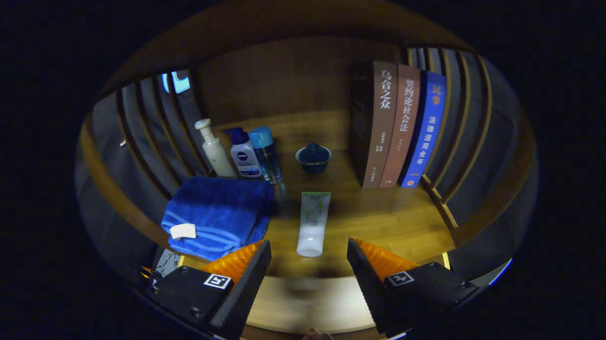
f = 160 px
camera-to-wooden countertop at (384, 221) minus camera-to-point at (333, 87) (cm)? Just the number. -8.5
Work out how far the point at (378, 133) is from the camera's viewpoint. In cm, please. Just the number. 21.9
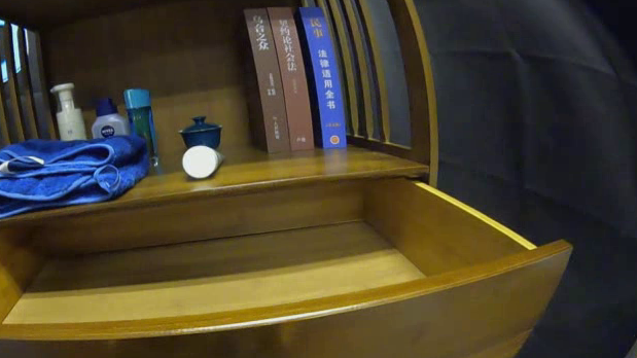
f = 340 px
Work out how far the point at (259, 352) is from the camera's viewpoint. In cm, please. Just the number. 11.8
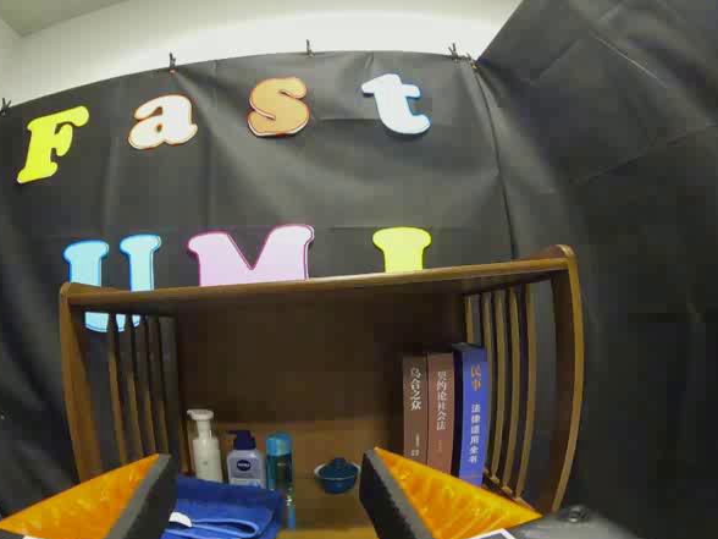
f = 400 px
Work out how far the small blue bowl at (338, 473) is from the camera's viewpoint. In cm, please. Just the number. 55.6
